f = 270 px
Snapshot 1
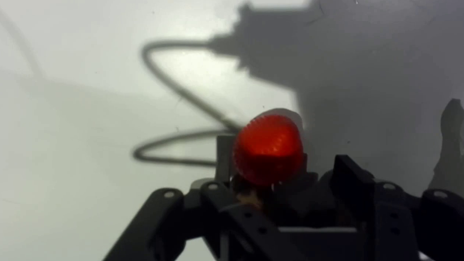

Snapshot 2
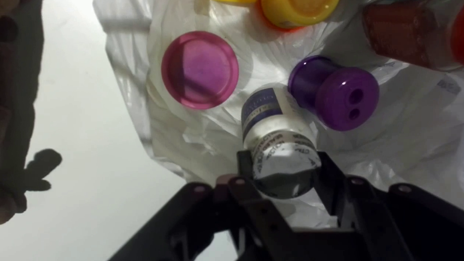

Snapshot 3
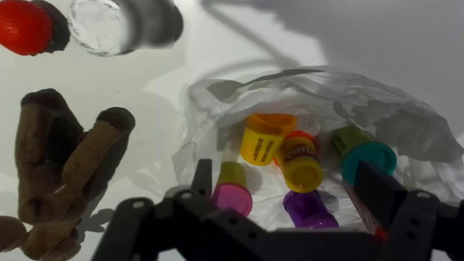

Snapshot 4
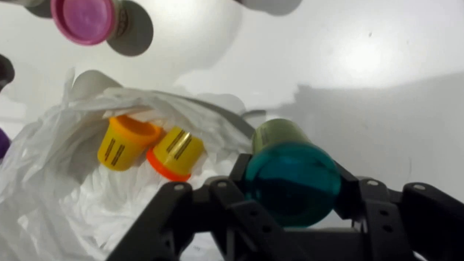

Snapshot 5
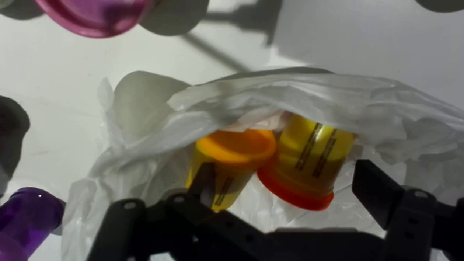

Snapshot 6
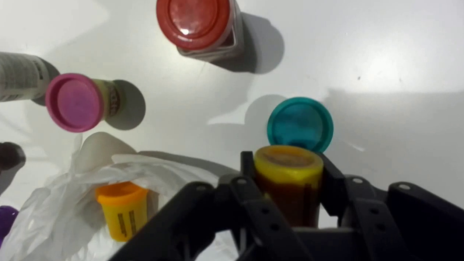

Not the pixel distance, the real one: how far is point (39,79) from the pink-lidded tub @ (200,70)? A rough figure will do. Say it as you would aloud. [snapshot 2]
Fifteen centimetres

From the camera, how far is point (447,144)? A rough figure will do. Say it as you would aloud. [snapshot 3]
Twenty-four centimetres

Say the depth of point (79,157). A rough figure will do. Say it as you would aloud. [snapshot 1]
Twenty-two centimetres

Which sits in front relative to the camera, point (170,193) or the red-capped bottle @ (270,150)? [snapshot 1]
Point (170,193)

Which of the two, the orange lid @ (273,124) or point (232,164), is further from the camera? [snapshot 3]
Point (232,164)

